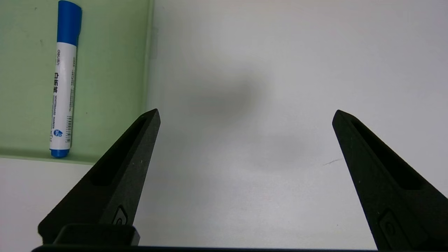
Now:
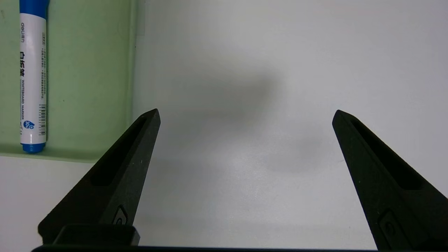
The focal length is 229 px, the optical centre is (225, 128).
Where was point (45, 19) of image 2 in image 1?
[76, 46]
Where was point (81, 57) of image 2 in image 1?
[103, 77]
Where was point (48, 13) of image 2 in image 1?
[78, 41]
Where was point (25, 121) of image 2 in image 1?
[55, 130]
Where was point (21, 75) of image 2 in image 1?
[55, 91]
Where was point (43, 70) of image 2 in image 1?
[72, 87]
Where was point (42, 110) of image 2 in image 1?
[69, 120]
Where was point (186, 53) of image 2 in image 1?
[190, 73]
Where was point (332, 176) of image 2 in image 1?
[320, 179]
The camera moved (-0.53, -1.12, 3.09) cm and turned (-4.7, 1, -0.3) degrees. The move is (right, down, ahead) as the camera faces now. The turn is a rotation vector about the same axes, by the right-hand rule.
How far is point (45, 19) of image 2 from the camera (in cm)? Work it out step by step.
Match in image 1: (76, 46)
Lens distortion: small
Without the rotation = (76, 46) rotated by (4.7, -1, 0.3) degrees = (66, 22)
Shift in x = 66 − 45 = 21 px
Pixels from centre = 66 − 225 = -159 px
Depth = (focal length × move right − pixels from centre × move ahead) / shift = (229 × (-0.53) − (-159) × 3.09) / 21 = (-121.37 − (-491.31)) / 21 = 369.94 / 21 = 17.6 cm
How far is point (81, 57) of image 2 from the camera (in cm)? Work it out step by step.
Match in image 1: (103, 77)
Lens distortion: small
Without the rotation = (103, 77) rotated by (4.7, -1, 0.3) degrees = (95, 56)
Shift in x = 95 − 81 = 14 px
Pixels from centre = 95 − 225 = -130 px
Depth = (focal length × move right − pixels from centre × move ahead) / shift = (229 × (-0.53) − (-130) × 3.09) / 14 = (-121.37 − (-401.7)) / 14 = 280.33 / 14 = 20.0 cm
